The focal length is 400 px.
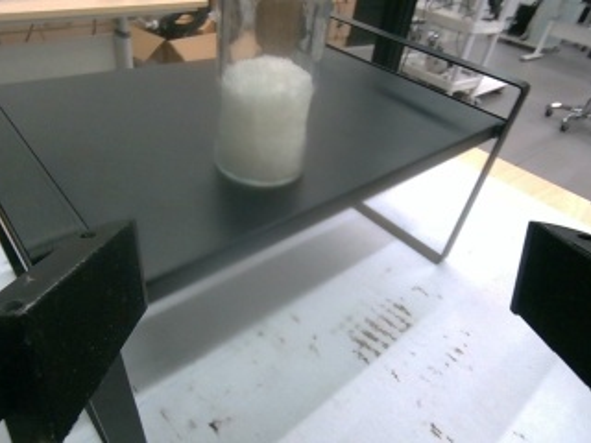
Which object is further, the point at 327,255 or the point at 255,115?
the point at 327,255

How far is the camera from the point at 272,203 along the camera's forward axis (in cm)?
18.7

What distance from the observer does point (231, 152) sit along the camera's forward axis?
18.9cm

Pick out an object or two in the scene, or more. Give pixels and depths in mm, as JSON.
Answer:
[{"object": "jar", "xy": [263, 119], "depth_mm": 174}]

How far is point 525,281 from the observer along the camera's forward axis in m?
0.093

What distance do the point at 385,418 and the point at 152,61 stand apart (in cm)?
225.8

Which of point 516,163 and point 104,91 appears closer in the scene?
point 104,91

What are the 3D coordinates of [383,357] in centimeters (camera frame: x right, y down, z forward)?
(6.7, 10.3, 30.5)

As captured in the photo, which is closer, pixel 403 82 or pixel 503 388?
pixel 503 388

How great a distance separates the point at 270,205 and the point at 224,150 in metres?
0.035

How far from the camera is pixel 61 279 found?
6.3 cm

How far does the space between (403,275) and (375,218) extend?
0.084 m

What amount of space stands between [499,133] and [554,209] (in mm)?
278

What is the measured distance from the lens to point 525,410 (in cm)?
28.8

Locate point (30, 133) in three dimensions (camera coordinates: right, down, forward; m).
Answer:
(-0.139, -0.046, 0.207)

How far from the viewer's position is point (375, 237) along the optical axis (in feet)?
1.375

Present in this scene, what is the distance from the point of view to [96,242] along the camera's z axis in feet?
0.249

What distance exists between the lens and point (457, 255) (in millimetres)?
416
